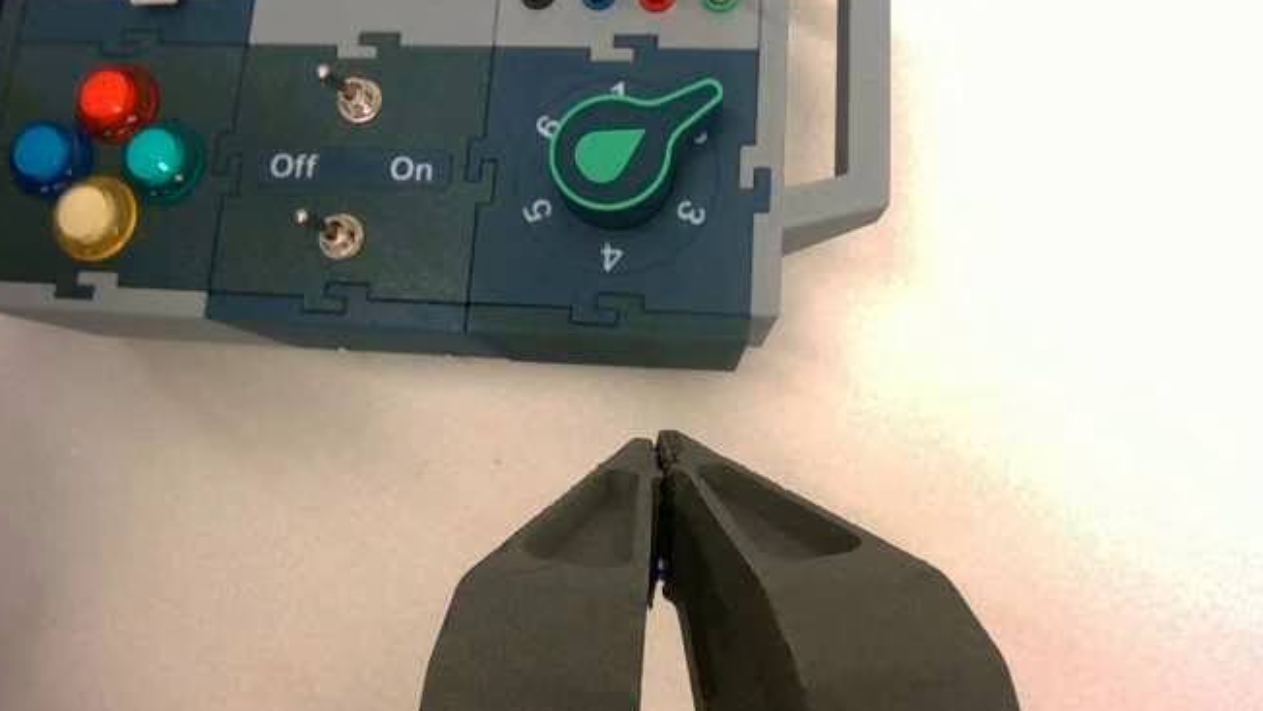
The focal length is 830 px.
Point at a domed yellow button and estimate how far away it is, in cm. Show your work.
Location: (97, 212)
Edge pixels: (95, 177), (95, 260)
Size in pixels = 260 − 177 = 83 px
Actual size ≈ 3.2 cm
Depth = focal length × actual size / size in pixels = 830 × 3.2 / 83 = 32.0 cm
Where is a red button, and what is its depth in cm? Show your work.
Location: (121, 88)
Edge pixels: (78, 104), (157, 104)
Size in pixels = 157 − 78 = 79 px
Actual size ≈ 2.9 cm
Depth = focal length × actual size / size in pixels = 830 × 2.9 / 79 = 30.5 cm
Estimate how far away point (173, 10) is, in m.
0.331
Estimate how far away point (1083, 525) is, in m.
0.347
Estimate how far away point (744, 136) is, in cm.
29.8
